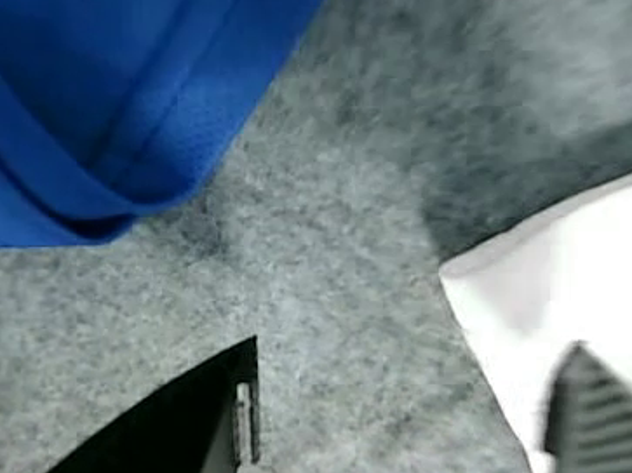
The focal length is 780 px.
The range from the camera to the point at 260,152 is 12.5 centimeters.
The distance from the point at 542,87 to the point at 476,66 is 1.1 centimeters.
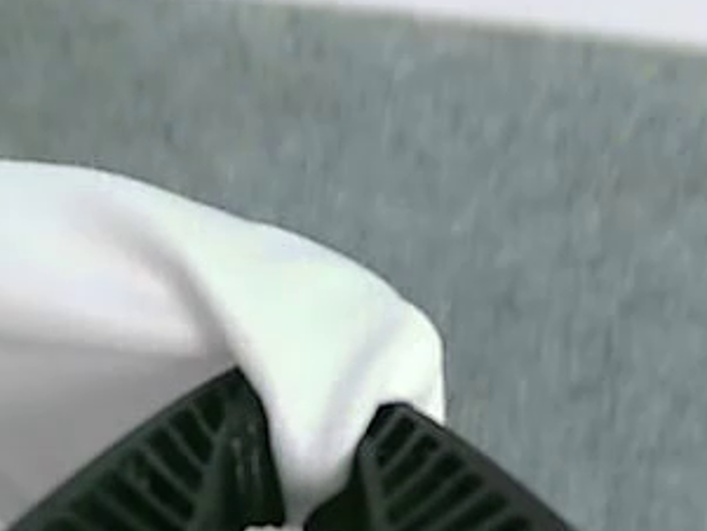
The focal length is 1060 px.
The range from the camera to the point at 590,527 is 40.8 centimeters.
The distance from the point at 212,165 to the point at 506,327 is 15.3 centimeters.
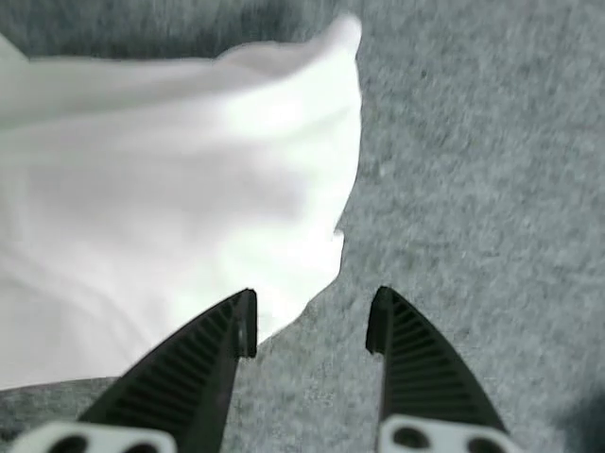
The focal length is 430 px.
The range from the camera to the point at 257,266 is 21.8 centimeters.
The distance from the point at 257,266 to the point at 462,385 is 14.3 centimeters.
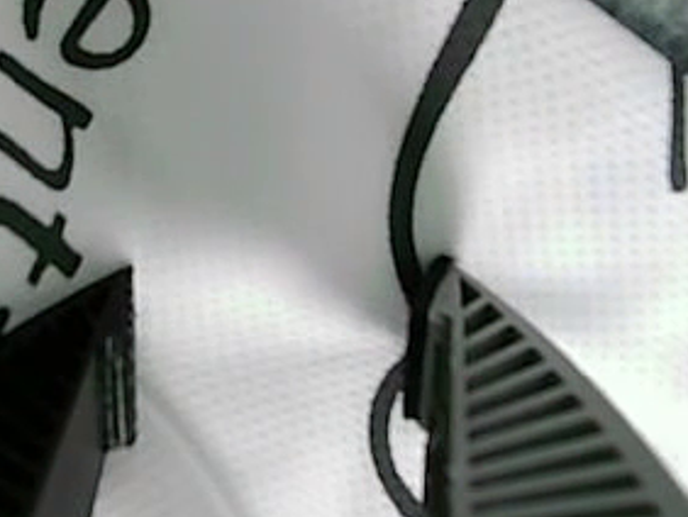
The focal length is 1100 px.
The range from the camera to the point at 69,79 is 12.3 centimeters.
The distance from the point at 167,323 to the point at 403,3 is 5.0 centimeters.
